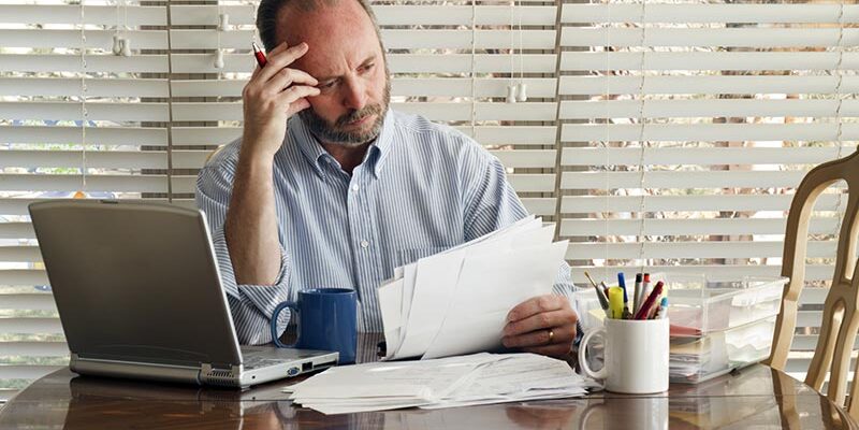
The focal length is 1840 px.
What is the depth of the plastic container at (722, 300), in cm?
254.1
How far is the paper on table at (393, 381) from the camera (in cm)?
246.2
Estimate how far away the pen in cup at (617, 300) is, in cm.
244.7
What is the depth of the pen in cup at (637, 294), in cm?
245.0
